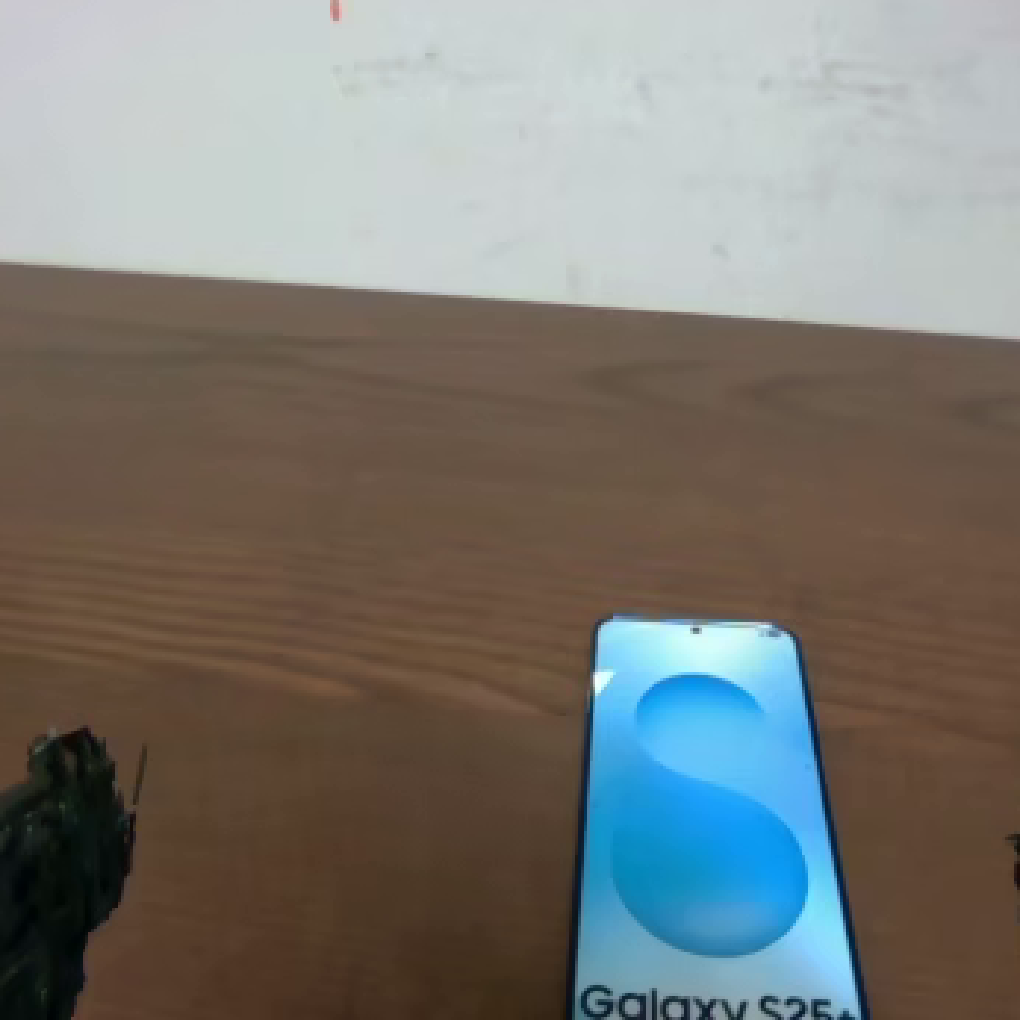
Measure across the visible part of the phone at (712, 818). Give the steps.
Physical span: about 7.3 cm
Endpoints: (582, 818), (829, 818)
Span in pixels = 829 - 582 = 247 px
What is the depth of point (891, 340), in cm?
59.4
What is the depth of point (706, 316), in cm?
60.8
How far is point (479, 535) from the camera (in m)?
0.41
